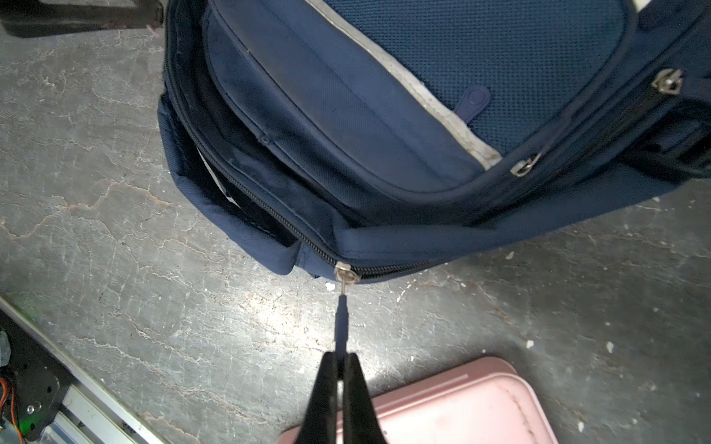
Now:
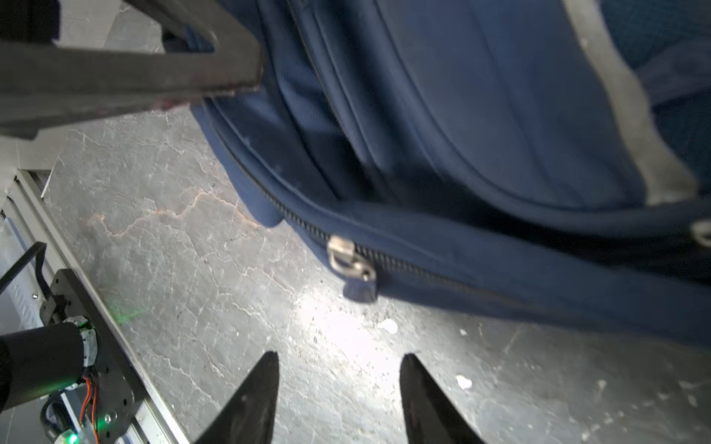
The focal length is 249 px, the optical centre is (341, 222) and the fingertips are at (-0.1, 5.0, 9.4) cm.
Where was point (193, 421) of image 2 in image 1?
[125, 386]
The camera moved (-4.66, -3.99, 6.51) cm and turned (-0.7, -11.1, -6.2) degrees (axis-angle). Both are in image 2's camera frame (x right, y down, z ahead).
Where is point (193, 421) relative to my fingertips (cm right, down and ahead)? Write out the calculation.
Same point in image 1: (125, 386)
Lens distortion: small
With the camera's turn undone = (125, 386) rotated by (0.7, 11.1, 6.2) degrees = (186, 342)
Disparity in y = 342 - 421 = -79 px
Pixels from centre = 342 - 222 = 120 px
Depth = (focal length × move down - pixels from centre × move ahead) / disparity = (249 × (-3.99) - 120 × 6.51) / (-79) = (-993.51 - 781.2) / (-79) = -1774.71 / (-79) = 22.5 cm
Right of the camera ≈ -13.3 cm
Down from the camera ≈ 16.9 cm
From the fingertips = (right, down, depth) - fingertips = (-13.3, 16.9, 22.5) - (-0.1, 5.0, 9.4) = (-13.2, 11.9, 13.1) cm
Is that point where the fingertips would close? no
